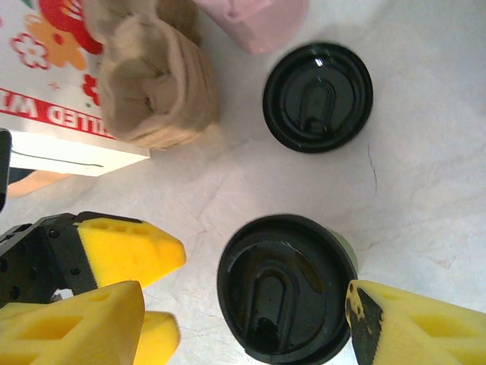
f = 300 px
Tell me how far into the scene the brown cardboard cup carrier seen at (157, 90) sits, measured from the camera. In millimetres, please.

~320mm.

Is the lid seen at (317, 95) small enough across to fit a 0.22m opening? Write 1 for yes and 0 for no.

1

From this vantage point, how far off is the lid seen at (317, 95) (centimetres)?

~25.9cm.

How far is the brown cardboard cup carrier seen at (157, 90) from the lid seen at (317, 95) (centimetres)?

~16.9cm.

